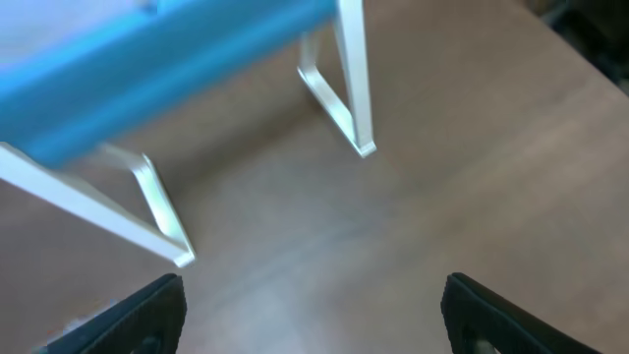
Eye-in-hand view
How far off is point column 480, row 250 from whoever took this picture, in inches? Reply in plain English.

The z-distance from the camera to point column 480, row 250 is 16.1 inches.

Please identify which of the blue-and-white stand located at column 168, row 49 and point column 398, row 243 is nearest the camera. Reply in plain English.

Between the blue-and-white stand located at column 168, row 49 and point column 398, row 243, the lens is nearest to the blue-and-white stand located at column 168, row 49.

Depth to point column 545, row 45, please. I need it in inches. Reply in plain English.

Looking through the camera, point column 545, row 45 is about 19.4 inches away.

how far away is point column 311, row 151 from the camera in this shot
I need it in inches. Reply in plain English.

The depth of point column 311, row 151 is 18.5 inches.

Length of the straight line joining point column 480, row 250 and the blue-and-white stand located at column 168, row 49, in inches? Reply in plain English.

The blue-and-white stand located at column 168, row 49 lies at a distance from point column 480, row 250 of about 16.0 inches.

From where the camera sits, does point column 608, row 264 lie nearer than point column 361, row 36? Yes or no?

No

What's the depth to point column 372, row 257, in inches? Reply in plain English.

Relative to the camera, point column 372, row 257 sits at a depth of 16.4 inches.

